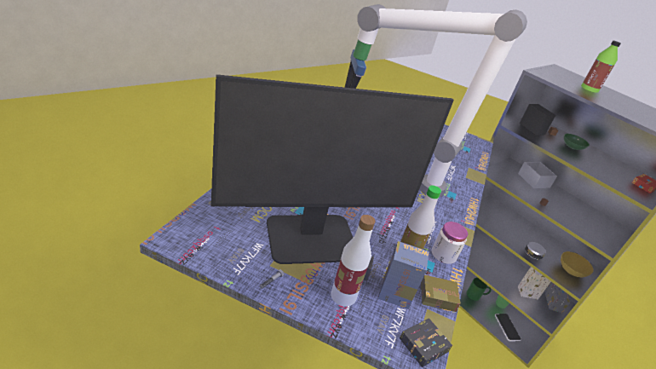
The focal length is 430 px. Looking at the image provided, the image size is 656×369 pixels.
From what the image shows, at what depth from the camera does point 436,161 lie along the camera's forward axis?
4.320 feet

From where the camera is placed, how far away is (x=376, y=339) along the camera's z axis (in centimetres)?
89.1

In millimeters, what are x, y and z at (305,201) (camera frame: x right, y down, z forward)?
(-53, 41, 1015)

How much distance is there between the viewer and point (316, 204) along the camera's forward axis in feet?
3.37

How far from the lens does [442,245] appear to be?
1092 millimetres

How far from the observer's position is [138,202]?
7.956 ft

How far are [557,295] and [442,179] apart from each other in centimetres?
107.9

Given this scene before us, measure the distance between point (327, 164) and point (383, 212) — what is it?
0.36 m

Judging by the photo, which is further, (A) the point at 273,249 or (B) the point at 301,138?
(A) the point at 273,249

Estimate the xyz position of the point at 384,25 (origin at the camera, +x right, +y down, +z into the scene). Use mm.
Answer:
(164, -460, 1226)

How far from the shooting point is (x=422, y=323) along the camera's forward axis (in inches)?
35.97

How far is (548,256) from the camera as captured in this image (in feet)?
6.25

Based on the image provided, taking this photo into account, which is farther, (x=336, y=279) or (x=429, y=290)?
(x=429, y=290)

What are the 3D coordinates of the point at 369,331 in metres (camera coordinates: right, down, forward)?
(0.088, 0.313, 0.905)

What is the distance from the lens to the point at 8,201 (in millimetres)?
2256

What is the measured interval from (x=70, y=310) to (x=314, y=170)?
1463 millimetres

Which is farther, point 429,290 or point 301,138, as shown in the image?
point 429,290

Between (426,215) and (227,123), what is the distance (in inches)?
19.33

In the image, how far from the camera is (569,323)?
2274 mm

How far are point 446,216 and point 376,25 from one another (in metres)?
0.60

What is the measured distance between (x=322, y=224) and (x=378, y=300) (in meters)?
0.24
